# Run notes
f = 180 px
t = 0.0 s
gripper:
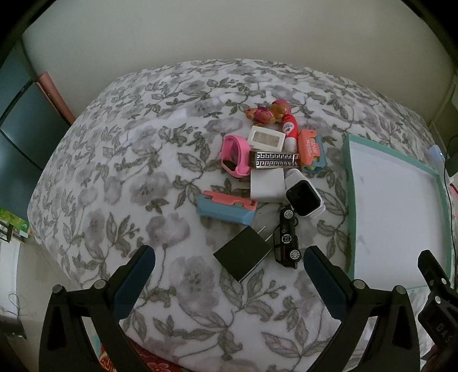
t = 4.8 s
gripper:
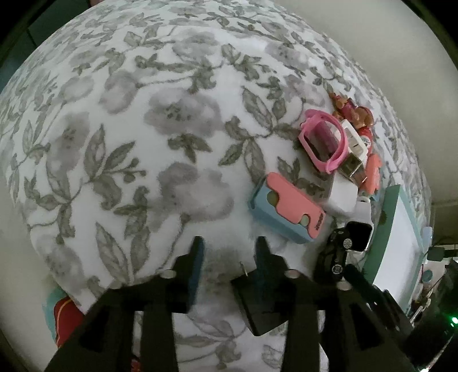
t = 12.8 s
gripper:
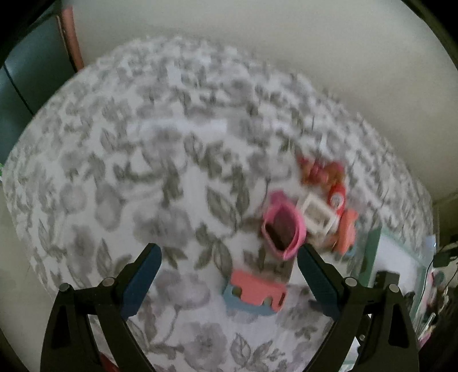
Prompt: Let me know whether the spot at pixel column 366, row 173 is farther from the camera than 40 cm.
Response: No

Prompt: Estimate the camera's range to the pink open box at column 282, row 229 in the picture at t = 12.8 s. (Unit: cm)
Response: About 19.7 cm.

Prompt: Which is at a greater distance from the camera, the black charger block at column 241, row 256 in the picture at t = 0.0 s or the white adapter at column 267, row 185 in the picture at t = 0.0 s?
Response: Looks like the white adapter.

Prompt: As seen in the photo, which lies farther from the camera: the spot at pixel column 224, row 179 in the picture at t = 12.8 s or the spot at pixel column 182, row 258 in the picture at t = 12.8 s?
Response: The spot at pixel column 224, row 179 in the picture at t = 12.8 s, it's more distant.

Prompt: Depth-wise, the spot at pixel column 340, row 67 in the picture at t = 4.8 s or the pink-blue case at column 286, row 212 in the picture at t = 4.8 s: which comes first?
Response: The pink-blue case at column 286, row 212 in the picture at t = 4.8 s, by the look of it.

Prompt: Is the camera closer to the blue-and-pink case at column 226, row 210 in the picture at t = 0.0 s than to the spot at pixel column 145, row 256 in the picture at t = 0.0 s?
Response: No

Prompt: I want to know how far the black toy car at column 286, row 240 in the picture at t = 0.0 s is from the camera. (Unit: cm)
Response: The camera is 17.2 cm from the black toy car at column 286, row 240 in the picture at t = 0.0 s.

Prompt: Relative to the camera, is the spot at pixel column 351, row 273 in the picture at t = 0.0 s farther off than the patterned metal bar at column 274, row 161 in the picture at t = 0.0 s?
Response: No

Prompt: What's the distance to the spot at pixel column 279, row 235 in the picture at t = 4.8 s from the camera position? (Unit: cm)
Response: Close to 16.2 cm.

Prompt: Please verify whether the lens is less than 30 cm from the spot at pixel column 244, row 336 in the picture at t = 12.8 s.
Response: Yes

